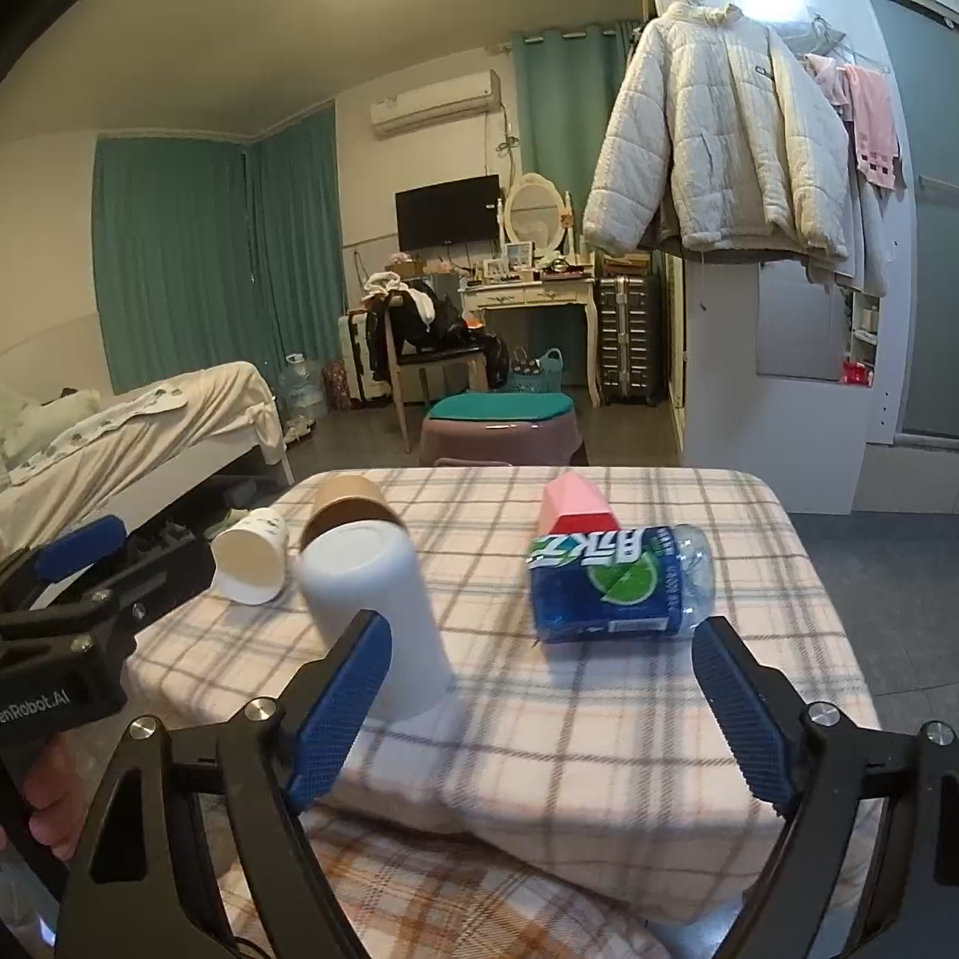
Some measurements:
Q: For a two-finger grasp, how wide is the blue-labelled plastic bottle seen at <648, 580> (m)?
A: 0.065 m
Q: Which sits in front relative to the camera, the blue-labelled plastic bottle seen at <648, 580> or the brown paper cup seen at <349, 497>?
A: the blue-labelled plastic bottle
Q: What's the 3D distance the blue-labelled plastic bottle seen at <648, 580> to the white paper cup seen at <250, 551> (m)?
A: 0.309 m
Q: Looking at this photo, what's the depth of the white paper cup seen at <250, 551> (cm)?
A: 31.8 cm
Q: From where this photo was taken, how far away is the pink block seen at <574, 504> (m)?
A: 0.327 m
